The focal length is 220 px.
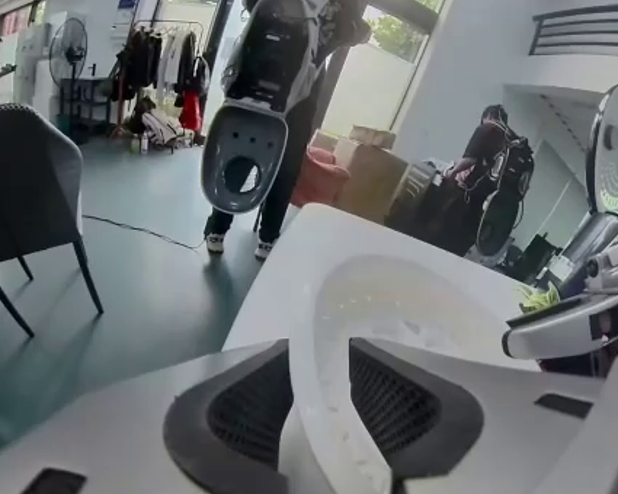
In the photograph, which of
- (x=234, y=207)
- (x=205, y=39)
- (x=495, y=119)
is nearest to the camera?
(x=234, y=207)

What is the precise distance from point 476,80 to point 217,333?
141.05 inches

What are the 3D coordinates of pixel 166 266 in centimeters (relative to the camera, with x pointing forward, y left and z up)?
(101.7, 72.2, -10.6)

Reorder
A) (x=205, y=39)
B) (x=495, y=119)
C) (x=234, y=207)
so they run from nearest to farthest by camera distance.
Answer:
(x=234, y=207), (x=495, y=119), (x=205, y=39)

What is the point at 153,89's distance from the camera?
1.895 metres

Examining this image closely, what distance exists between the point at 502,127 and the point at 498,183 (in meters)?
0.420

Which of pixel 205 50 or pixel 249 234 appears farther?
pixel 205 50

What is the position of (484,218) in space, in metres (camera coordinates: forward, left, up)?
(1.250, -1.205, 0.181)

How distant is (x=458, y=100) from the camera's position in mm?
2048

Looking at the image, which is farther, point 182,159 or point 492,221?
point 182,159

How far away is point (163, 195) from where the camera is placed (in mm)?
1481

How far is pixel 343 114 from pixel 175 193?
214.6 centimetres

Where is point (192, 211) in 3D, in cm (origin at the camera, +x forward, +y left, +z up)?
(143.9, 81.7, 24.2)

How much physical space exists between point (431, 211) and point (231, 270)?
1.630 metres

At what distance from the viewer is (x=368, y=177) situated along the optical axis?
1.652m

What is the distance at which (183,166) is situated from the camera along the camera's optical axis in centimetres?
195.5

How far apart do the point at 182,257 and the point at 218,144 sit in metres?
0.637

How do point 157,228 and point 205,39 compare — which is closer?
point 157,228

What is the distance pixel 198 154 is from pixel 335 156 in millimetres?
1621

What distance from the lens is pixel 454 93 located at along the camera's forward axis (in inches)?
79.13

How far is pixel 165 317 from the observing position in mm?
819

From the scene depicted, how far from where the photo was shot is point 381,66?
2.111 meters

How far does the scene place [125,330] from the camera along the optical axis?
705 mm
